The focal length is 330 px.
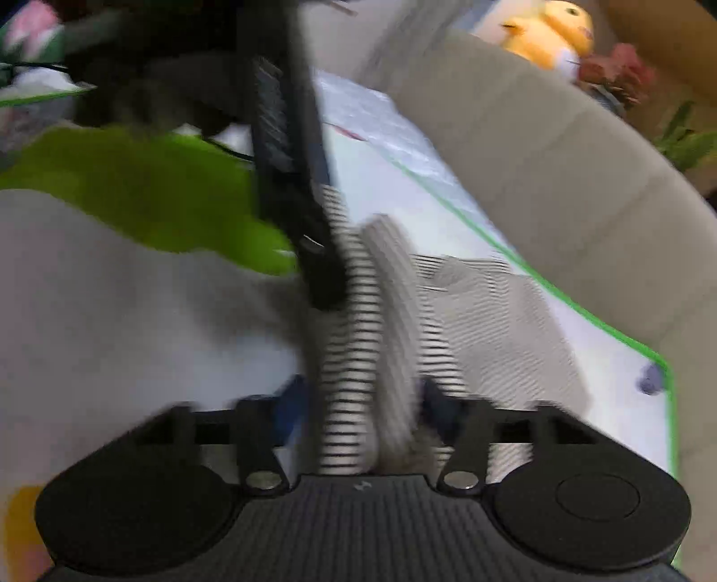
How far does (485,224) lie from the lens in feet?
1.451

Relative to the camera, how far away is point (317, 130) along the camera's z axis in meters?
0.104

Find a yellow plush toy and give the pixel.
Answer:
[551, 32]

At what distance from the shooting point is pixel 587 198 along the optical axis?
391 mm

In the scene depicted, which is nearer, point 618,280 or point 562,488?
point 562,488

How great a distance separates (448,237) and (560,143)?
1.144 ft

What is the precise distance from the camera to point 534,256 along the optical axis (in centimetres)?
45.7

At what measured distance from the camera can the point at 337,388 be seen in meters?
0.114

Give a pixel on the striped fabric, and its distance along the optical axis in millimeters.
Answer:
(358, 358), 118 millimeters

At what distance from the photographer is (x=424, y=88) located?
2.245ft

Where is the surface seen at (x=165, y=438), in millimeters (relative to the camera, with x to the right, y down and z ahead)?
(-44, 36, 68)

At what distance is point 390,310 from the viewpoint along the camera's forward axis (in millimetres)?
123

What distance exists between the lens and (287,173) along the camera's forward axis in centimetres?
10.4

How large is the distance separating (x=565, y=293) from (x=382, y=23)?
4.908 feet

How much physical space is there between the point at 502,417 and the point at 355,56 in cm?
170.0

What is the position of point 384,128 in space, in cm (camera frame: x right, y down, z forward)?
(7.2, -28.2, 51.9)

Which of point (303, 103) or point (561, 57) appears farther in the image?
point (561, 57)

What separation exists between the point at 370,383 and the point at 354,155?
278 mm

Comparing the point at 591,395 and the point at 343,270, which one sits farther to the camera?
the point at 591,395
